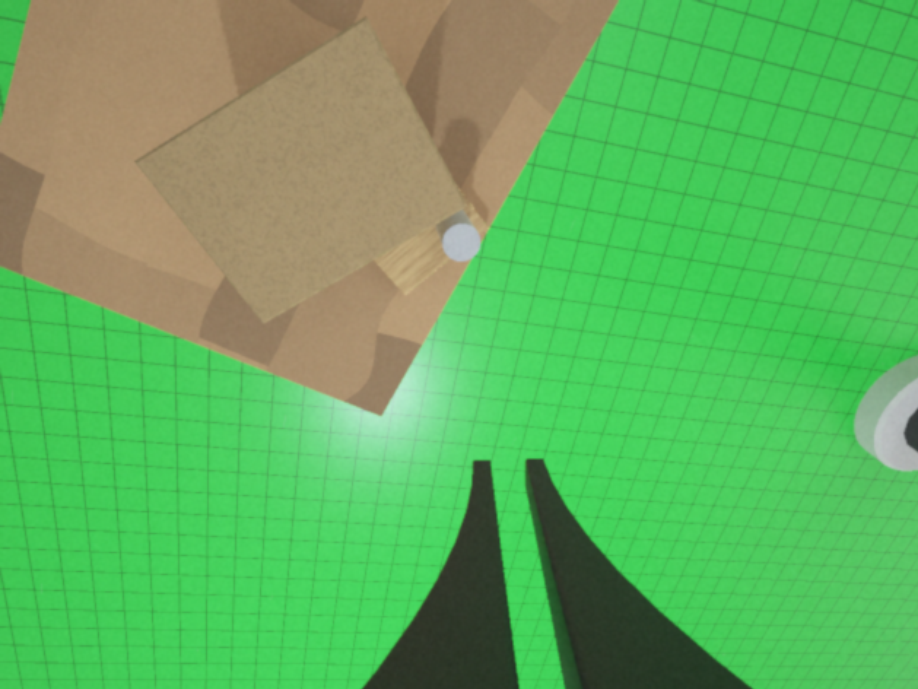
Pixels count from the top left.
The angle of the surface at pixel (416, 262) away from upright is 90 degrees.
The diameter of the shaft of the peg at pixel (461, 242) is 18 millimetres.
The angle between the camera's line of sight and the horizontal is 64 degrees.
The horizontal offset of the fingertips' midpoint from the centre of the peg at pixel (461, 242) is 12 millimetres.
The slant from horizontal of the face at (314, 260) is 0 degrees.
